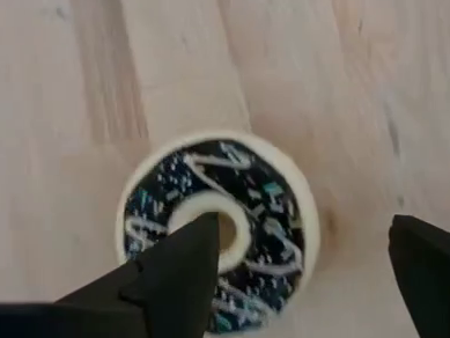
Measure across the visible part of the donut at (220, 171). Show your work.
Actual span ≈ 8.1 cm
Edges: (142, 161), (302, 286)
Span in the image = √((302 − 142)² + (286 − 161)²) = 203 px
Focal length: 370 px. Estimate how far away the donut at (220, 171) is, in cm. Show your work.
Depth = focal length × actual span / span in the image = 370 × 8.1 / 203 = 14.8 cm
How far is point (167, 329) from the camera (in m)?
0.067
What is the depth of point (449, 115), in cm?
16.3
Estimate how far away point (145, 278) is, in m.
0.066
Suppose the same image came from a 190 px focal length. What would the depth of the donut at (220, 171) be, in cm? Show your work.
Depth = focal length × actual span / span in the image = 190 × 8.1 / 203 = 7.6 cm
